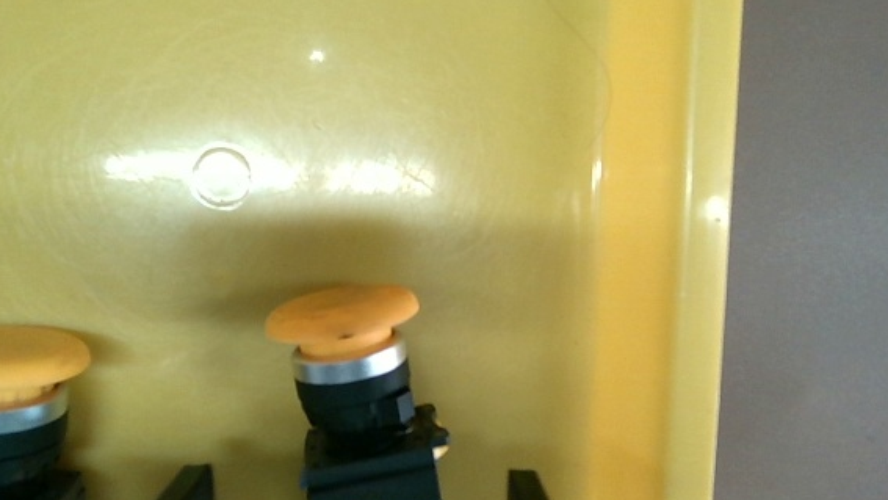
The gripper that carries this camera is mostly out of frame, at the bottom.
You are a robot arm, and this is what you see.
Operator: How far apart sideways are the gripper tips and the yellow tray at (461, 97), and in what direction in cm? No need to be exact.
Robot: 3cm right, approximately.
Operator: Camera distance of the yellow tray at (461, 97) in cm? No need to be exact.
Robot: About 17cm.
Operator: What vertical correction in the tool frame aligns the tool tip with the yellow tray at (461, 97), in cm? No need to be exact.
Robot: Shift 11cm up.
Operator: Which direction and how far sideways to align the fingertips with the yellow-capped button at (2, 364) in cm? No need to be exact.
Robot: About 8cm left.
